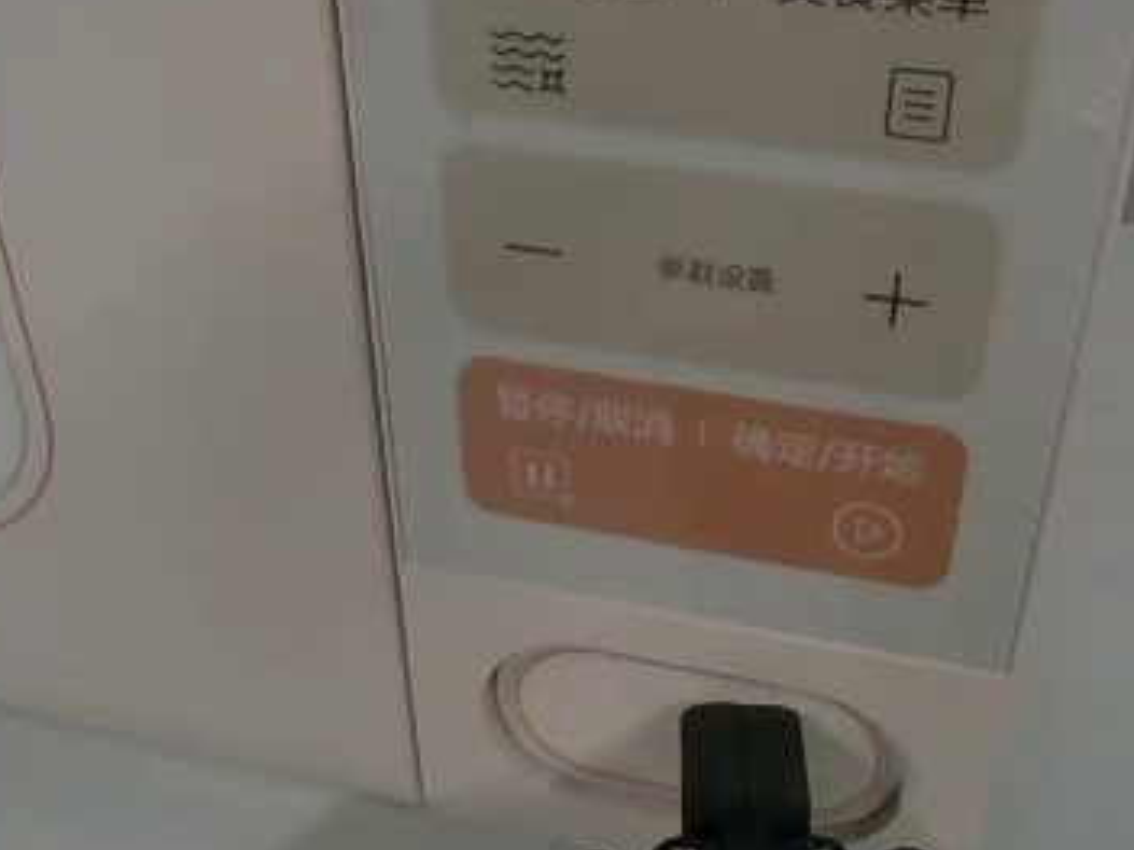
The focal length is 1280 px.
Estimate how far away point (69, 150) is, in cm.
14.8
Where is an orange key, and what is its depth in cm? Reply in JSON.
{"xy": [712, 467], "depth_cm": 14.7}
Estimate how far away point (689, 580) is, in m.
0.157
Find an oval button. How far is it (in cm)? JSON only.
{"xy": [596, 719], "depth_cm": 17.4}
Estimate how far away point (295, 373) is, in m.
0.155
